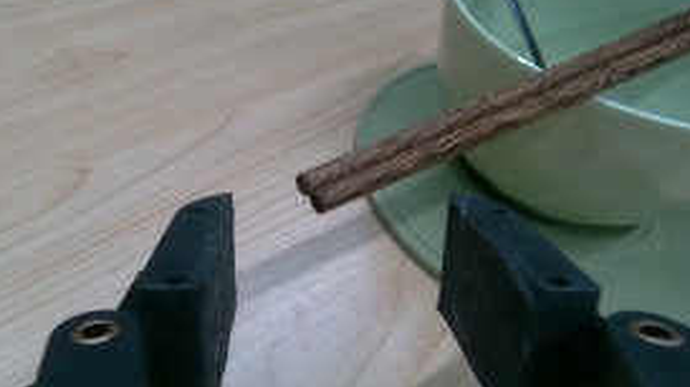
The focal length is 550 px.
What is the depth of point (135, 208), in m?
0.191
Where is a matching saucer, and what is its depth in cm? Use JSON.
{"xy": [673, 266], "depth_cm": 19.7}
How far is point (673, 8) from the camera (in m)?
0.216
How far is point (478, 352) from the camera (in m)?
0.088
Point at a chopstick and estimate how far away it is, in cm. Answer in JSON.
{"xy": [370, 168], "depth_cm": 13.1}
